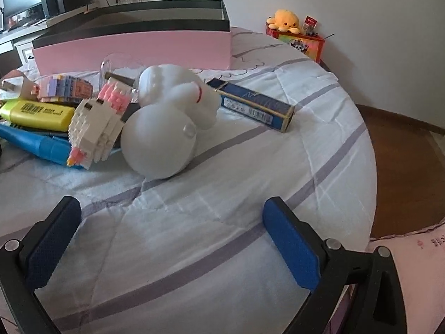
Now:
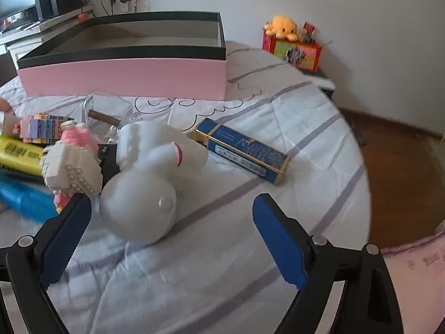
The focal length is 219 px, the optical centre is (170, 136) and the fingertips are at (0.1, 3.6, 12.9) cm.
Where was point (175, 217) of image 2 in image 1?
[193, 151]
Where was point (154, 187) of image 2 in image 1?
[177, 117]
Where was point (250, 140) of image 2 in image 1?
[256, 93]
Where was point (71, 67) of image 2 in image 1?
[84, 44]
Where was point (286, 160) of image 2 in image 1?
[291, 108]
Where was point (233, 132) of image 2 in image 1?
[240, 87]
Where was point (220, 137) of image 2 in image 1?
[228, 90]
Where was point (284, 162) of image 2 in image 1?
[289, 109]
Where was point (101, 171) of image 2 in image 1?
[120, 118]
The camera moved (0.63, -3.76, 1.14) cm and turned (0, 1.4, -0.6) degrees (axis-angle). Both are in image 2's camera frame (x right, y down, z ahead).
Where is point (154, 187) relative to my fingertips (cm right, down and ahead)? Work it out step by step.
In image 1: (177, 117)
Lens distortion: small
Without the rotation = (177, 117) rotated by (0, -1.4, 0.6) degrees = (172, 117)
Disparity in y = 117 - 187 = -70 px
Pixels from centre = 117 - 136 = -19 px
Depth = (focal length * move down - pixels from centre * move ahead) / disparity = (219 * (-3.76) - (-19) * 1.14) / (-70) = (-823.44 - (-21.66)) / (-70) = -801.78 / (-70) = 11.5 cm
Right of the camera = (x - centre x) * depth / focal length = (154 - 170) * 11.5 / 219 = -0.8 cm
Down from the camera = (y - centre y) * depth / focal length = (187 - 136) * 11.5 / 219 = 2.7 cm
Offset = (right, down, depth) - fingertips = (-0.8, 2.7, 11.5) - (0.1, 3.6, 12.9) = (-0.9, -0.9, -1.4) cm
Between the fingers? maybe
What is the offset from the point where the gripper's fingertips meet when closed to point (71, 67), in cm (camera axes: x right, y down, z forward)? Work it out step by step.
In image 1: (84, 44)
Lens distortion: too large to triangulate
Depth by eye ~ 23.0 cm
Right of the camera ~ -11.6 cm
Down from the camera ~ -8.2 cm
Offset = (right, down, depth) - fingertips = (-11.6, -8.2, 23.0) - (0.1, 3.6, 12.9) = (-11.7, -11.8, 10.1) cm
Between the fingers? no
